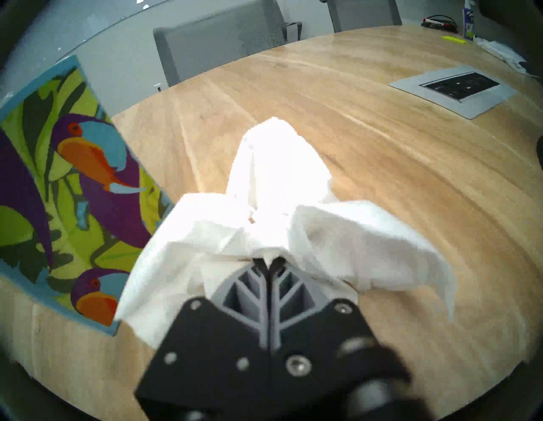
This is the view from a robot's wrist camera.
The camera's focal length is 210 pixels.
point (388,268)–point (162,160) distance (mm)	248
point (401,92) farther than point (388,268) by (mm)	133
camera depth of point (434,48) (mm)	376
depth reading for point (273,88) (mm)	316
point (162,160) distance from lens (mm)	235
